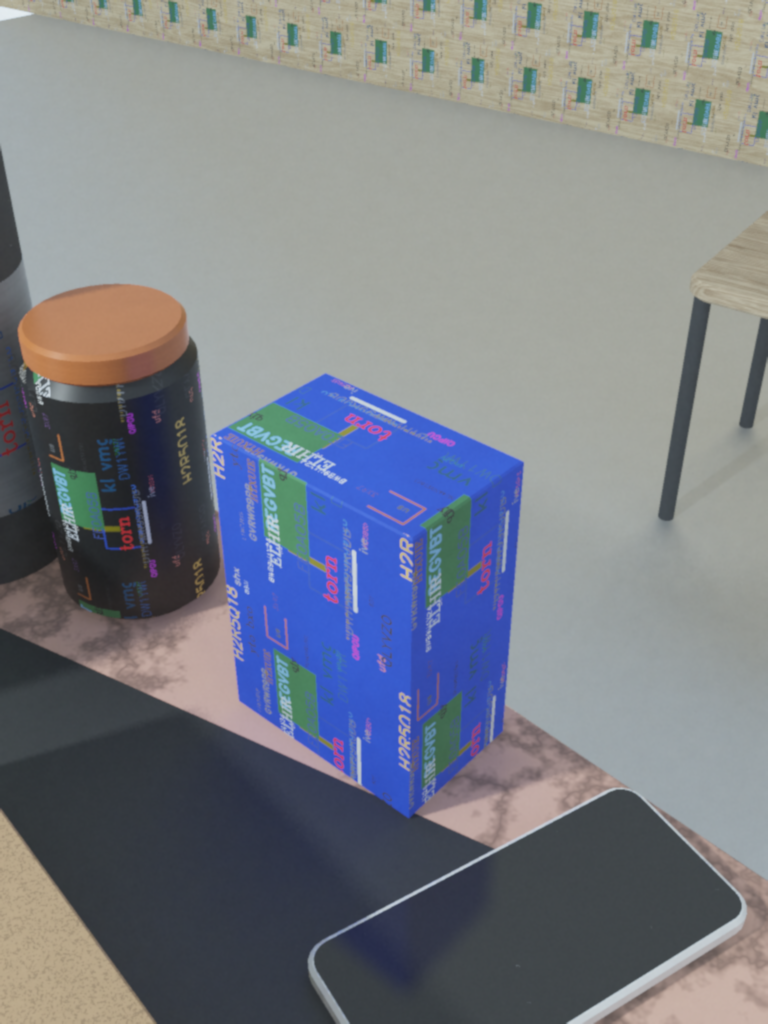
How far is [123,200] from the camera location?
3.35m

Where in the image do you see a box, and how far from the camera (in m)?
(369, 583), 0.419 m

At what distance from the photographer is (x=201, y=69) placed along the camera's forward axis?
4.40 meters

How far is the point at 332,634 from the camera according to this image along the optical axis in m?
0.45

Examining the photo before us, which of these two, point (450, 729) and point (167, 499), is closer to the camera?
point (450, 729)

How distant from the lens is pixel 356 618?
435 millimetres

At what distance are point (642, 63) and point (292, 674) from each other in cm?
355.2

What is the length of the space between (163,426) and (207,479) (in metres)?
0.05

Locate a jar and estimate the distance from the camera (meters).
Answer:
(121,447), 0.510 meters

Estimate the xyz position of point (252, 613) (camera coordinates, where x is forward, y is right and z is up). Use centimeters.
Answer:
(48.5, -5.4, -4.2)

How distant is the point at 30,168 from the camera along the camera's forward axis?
140.25 inches

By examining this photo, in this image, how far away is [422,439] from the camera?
0.44 metres

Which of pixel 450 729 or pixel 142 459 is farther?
pixel 142 459

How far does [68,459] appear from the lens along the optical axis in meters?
0.52

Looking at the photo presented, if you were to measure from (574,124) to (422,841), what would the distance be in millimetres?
3715

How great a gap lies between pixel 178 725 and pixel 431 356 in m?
2.14

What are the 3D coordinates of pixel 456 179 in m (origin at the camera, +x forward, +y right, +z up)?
(3.474, 0.214, 0.981)

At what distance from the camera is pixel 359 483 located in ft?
1.37
